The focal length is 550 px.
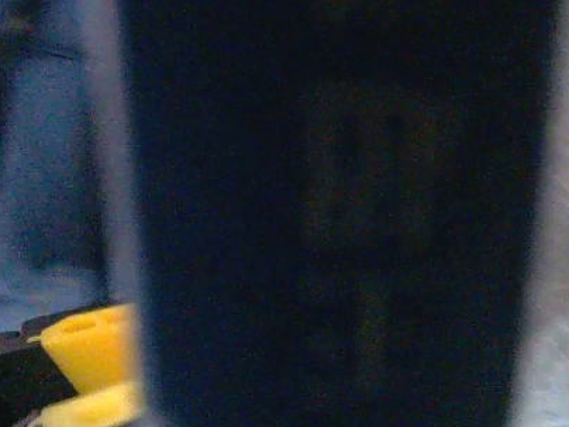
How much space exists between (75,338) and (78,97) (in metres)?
0.084

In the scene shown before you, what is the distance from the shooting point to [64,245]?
21.0 cm

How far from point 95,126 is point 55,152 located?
1.7 cm

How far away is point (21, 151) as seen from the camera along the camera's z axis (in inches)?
8.00

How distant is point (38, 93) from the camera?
199 mm

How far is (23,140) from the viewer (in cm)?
20.2

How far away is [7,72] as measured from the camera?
0.667ft

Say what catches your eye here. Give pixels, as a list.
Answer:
- blue book (338, 199)

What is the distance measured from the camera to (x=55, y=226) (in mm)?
208

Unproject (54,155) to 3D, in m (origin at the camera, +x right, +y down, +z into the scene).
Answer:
(-0.082, -0.021, 0.200)

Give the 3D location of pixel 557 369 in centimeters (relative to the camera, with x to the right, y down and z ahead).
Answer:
(7.3, 4.2, 14.3)

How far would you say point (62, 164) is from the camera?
20.1 centimetres

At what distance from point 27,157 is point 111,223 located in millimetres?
38

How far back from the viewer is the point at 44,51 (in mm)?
199
